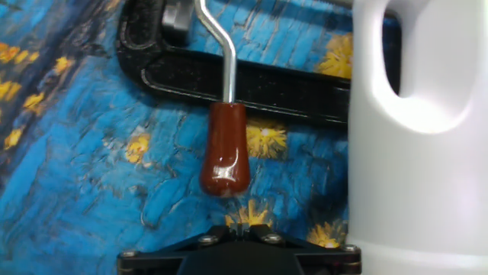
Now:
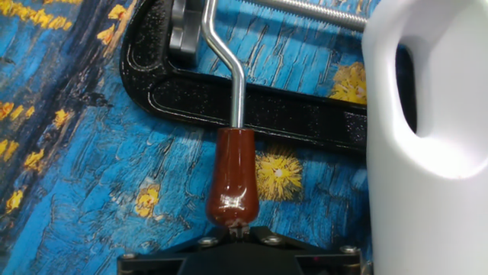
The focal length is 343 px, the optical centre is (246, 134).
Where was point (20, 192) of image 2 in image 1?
[18, 131]
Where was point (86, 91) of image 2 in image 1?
[88, 41]
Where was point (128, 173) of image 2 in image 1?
[121, 121]
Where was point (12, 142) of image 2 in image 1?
[15, 84]
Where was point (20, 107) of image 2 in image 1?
[25, 52]
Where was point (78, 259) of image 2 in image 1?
[68, 197]
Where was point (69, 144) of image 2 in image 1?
[67, 90]
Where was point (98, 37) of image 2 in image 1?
out of view
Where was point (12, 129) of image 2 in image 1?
[16, 72]
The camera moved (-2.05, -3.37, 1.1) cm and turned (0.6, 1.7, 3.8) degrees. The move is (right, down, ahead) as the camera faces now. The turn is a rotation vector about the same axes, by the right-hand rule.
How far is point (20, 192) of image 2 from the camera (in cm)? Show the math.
In image 1: (18, 131)
Lens distortion: small
Without the rotation = (18, 131) rotated by (-0.6, -1.7, -3.8) degrees = (3, 150)
Shift in y = 150 - 192 = -42 px
Pixels from centre = 150 - 134 = 16 px
Depth = (focal length * move down - pixels from centre * move ahead) / shift = (343 * (-3.37) - 16 * 1.1) / (-42) = (-1155.91 - 17.6) / (-42) = -1173.51 / (-42) = 27.9 cm
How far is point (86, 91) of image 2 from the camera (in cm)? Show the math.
In image 1: (88, 41)
Lens distortion: small
Without the rotation = (88, 41) rotated by (-0.6, -1.7, -3.8) degrees = (70, 55)
Shift in y = 55 - 91 = -36 px
Pixels from centre = 55 - 134 = -79 px
Depth = (focal length * move down - pixels from centre * move ahead) / shift = (343 * (-3.37) - (-79) * 1.1) / (-36) = (-1155.91 - (-86.9)) / (-36) = -1069.01 / (-36) = 29.7 cm
